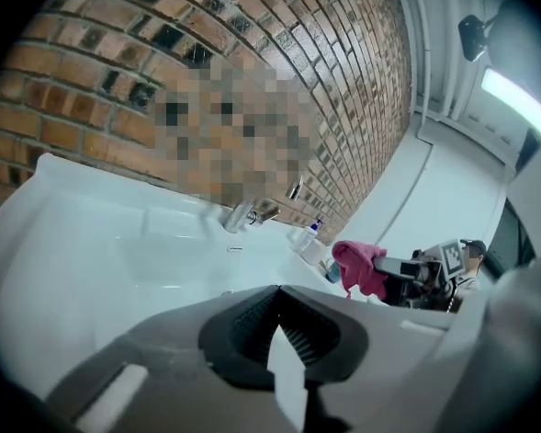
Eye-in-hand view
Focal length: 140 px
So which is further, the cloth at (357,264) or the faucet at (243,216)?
The faucet.
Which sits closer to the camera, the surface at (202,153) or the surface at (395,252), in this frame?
The surface at (202,153).
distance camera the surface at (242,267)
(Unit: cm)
37.9 cm.
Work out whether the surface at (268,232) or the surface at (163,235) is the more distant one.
The surface at (268,232).
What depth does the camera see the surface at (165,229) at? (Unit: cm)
26.6 cm.
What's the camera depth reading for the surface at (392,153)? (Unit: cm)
102.4 cm.
